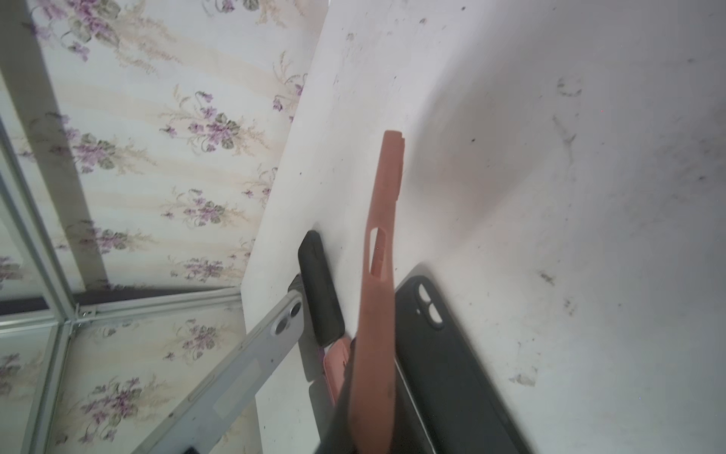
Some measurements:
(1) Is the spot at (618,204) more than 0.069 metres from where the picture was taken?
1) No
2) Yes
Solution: 2
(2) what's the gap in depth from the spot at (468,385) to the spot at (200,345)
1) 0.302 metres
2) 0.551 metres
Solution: 2
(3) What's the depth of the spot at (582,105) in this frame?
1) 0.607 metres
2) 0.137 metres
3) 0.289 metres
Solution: 2
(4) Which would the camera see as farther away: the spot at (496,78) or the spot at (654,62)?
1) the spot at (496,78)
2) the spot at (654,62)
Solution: 1
